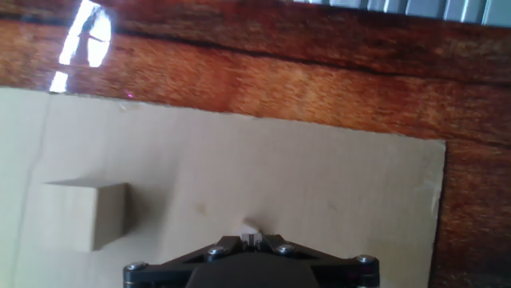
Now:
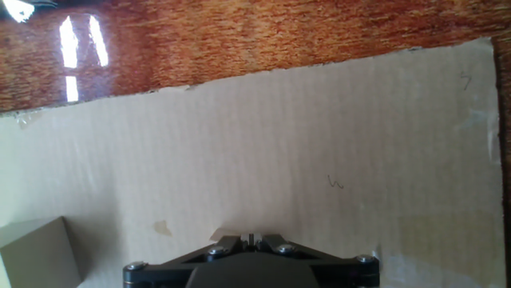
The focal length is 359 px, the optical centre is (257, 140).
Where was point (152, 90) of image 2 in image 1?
[227, 113]
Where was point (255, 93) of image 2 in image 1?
[296, 134]
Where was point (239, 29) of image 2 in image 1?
[296, 92]
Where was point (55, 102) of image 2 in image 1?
[152, 101]
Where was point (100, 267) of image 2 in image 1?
[142, 228]
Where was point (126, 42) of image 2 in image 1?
[218, 78]
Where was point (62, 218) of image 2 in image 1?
[126, 184]
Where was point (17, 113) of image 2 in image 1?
[120, 100]
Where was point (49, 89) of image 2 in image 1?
[150, 91]
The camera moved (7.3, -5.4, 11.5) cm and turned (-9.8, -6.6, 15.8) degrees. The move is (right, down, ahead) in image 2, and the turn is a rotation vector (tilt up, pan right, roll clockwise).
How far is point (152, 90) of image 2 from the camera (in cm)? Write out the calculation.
In image 1: (227, 113)
Lens distortion: small
Without the rotation = (227, 113) rotated by (9.8, 6.6, -15.8) degrees = (253, 55)
Disparity in x = 253 − 152 = 101 px
Pixels from centre = 253 − 257 = -4 px
Depth = (focal length × move right − pixels from centre × move ahead) ÷ disparity = (359 × 7.3 − (-4) × 11.5) ÷ 101 = (2620.7 − (-46)) ÷ 101 = 2666.7 ÷ 101 = 26.4 cm
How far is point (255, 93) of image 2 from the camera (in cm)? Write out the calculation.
In image 1: (296, 134)
Lens distortion: small
Without the rotation = (296, 134) rotated by (9.8, 6.6, -15.8) degrees = (327, 55)
Disparity in x = 327 − 255 = 72 px
Pixels from centre = 327 − 257 = 70 px
Depth = (focal length × move right − pixels from centre × move ahead) ÷ disparity = (359 × 7.3 − 70 × 11.5) ÷ 72 = (2620.7 − 805) ÷ 72 = 1815.7 ÷ 72 = 25.2 cm
